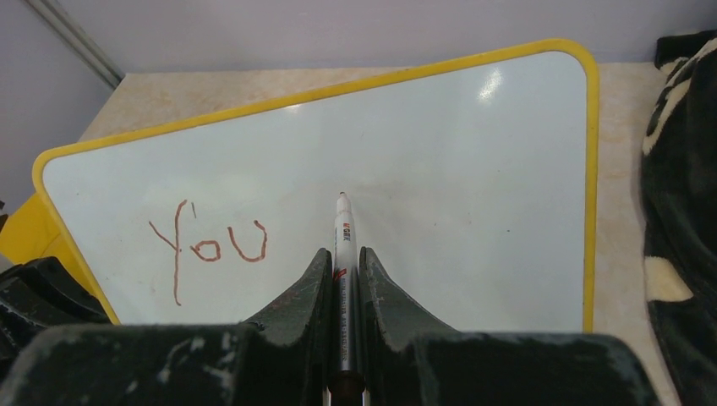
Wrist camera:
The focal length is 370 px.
(1) Straight-line distance, the spot at pixel (411, 307) to the spot at pixel (184, 169)? [cm] Number only.
Solution: 19.1
(2) How far from the camera would you say the spot at pixel (615, 23) is? [cm] Number only.
Solution: 45.6
(3) which is nearer, the spot at pixel (411, 307) or the spot at pixel (279, 242)
Solution: spot at pixel (411, 307)
(4) I want to know how far the spot at pixel (426, 79) is from the camera. [cm] Number only.
Solution: 20.3
(5) How far does the camera sit from the spot at pixel (5, 260)? [cm] Number only.
Solution: 28.6
(6) What's the z-distance of the spot at pixel (184, 169) from the camera? [cm] Number only.
Solution: 22.9
